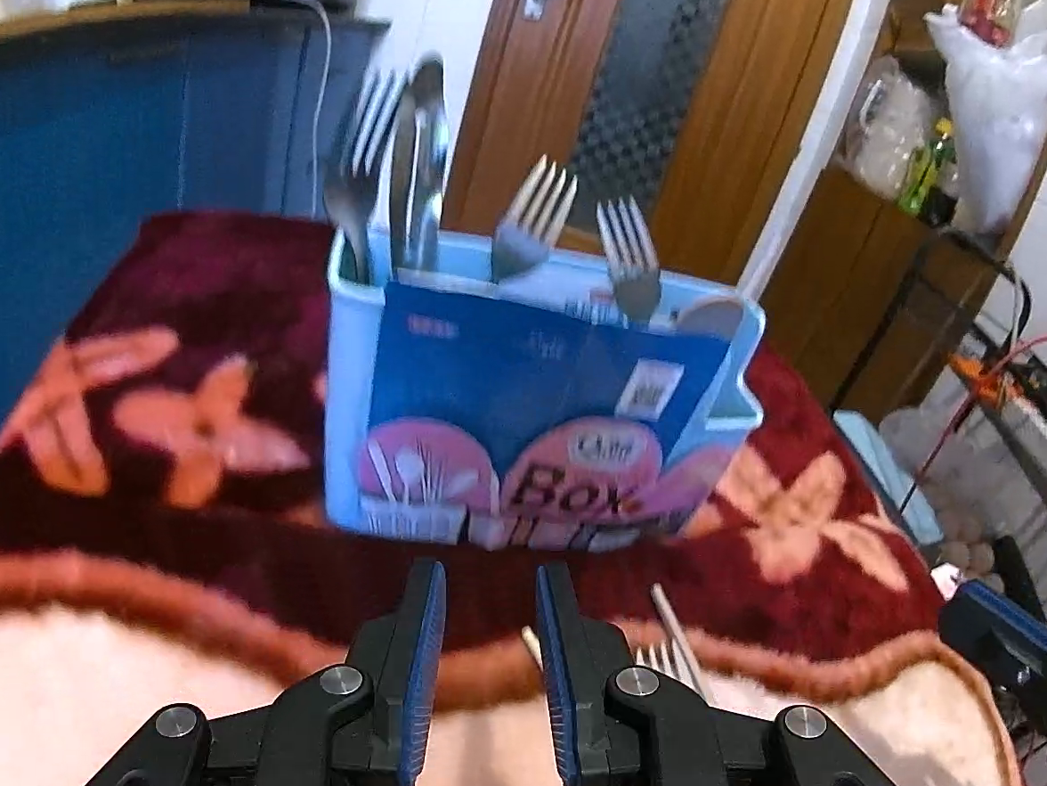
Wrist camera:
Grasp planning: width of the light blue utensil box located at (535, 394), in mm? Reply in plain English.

The light blue utensil box located at (535, 394) measures 126 millimeters across.

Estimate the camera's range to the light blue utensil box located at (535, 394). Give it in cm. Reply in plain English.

Seen from the camera, the light blue utensil box located at (535, 394) lies at a depth of 18.4 centimeters.

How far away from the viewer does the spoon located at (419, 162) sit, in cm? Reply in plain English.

In camera coordinates, the spoon located at (419, 162) has a depth of 18.5 centimeters.

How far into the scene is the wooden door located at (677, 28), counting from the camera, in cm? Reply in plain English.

The wooden door located at (677, 28) appears at a camera distance of 104.5 centimeters.

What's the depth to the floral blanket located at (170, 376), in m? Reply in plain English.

The camera is separated from the floral blanket located at (170, 376) by 0.261 meters.

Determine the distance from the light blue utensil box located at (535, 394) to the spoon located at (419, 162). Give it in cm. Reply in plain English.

The Euclidean distance from the light blue utensil box located at (535, 394) to the spoon located at (419, 162) measures 9.6 centimeters.

